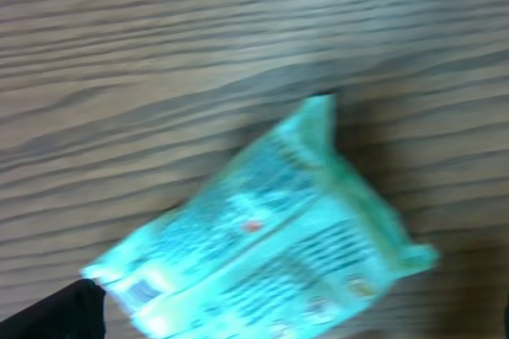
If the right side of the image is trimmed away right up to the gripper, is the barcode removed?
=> No.
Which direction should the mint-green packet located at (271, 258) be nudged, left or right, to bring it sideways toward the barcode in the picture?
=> Left.
